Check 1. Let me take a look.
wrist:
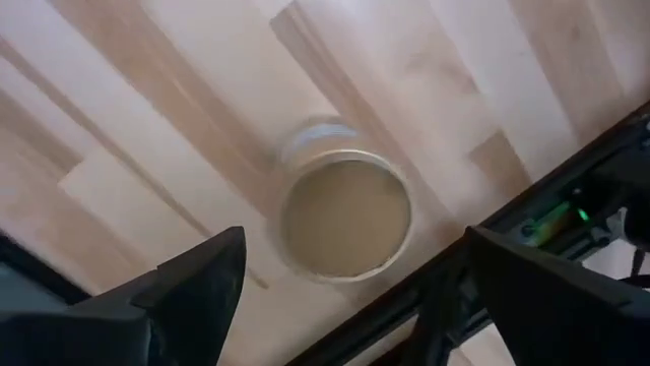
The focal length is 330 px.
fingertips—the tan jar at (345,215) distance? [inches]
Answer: 0.8 in
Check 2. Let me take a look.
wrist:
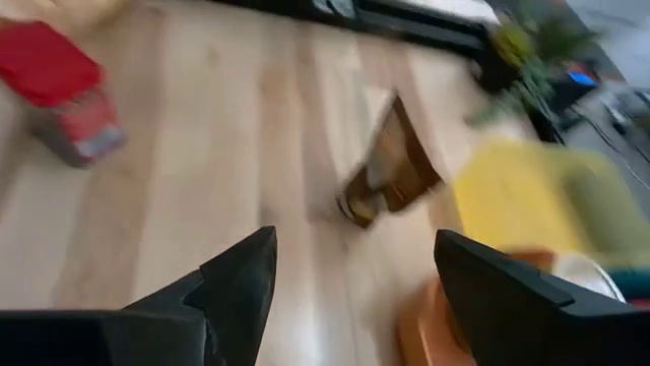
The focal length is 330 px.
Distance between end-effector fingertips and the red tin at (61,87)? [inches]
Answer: 8.5 in
